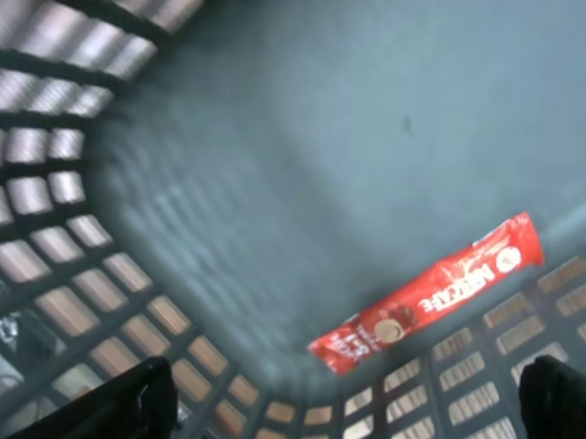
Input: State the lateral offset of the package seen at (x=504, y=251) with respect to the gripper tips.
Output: Probably 86 mm to the right.
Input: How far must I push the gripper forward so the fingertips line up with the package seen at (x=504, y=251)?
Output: It's 137 mm.
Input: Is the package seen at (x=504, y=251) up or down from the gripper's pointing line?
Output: It's down in the gripper's frame.
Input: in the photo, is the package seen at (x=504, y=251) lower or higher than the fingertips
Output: The package seen at (x=504, y=251) is higher in the photo.
